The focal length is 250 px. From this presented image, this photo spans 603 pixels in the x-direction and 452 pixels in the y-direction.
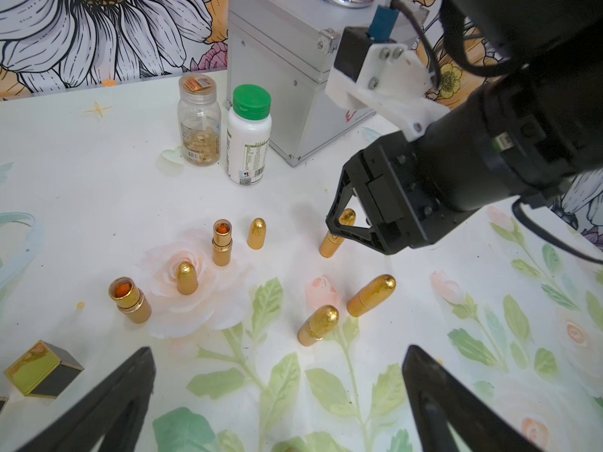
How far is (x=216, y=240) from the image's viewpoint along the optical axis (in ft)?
0.766

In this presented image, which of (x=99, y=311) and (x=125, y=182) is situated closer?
(x=99, y=311)

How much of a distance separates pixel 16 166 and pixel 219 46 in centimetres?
37.5

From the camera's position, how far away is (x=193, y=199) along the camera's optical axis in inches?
12.00

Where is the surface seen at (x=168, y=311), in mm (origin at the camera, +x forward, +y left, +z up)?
(233, 126, -76)

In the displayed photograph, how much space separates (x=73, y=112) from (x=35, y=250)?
0.679 feet

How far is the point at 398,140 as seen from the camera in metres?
0.166

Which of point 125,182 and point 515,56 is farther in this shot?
point 125,182

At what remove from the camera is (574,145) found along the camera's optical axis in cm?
11.3

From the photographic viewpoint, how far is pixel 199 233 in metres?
0.283

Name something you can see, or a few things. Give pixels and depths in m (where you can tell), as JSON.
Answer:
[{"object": "clear pill bottle", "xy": [199, 121]}, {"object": "green-capped white bottle", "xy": [248, 133], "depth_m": 0.271}, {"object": "loose cap", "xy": [187, 278], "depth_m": 0.226}]

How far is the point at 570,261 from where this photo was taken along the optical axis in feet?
1.378

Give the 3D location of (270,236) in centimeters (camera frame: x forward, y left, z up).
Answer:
(30.5, 3.9, -1.2)

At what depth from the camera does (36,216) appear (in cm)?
24.5

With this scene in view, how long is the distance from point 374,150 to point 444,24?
2.47 inches

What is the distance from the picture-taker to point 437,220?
16.2 cm

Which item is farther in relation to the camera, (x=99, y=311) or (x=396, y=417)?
(x=396, y=417)

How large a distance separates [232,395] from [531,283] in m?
0.409
